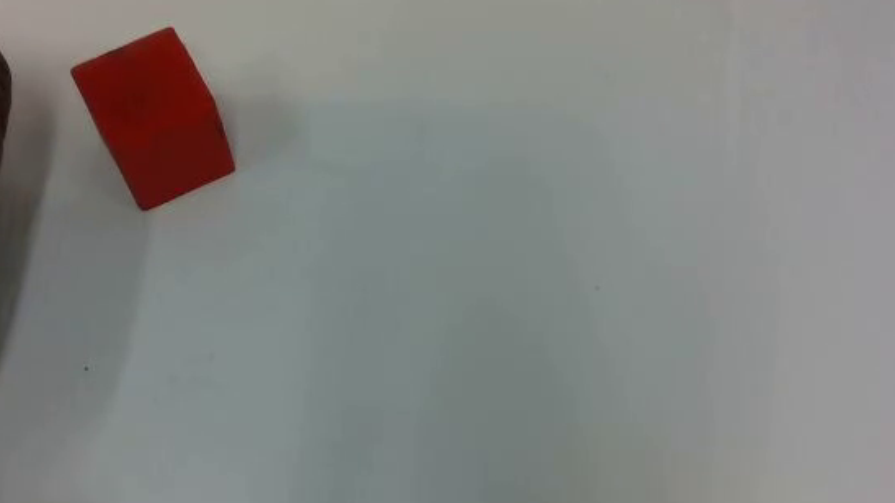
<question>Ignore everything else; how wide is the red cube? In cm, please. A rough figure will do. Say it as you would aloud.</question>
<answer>Five centimetres.</answer>
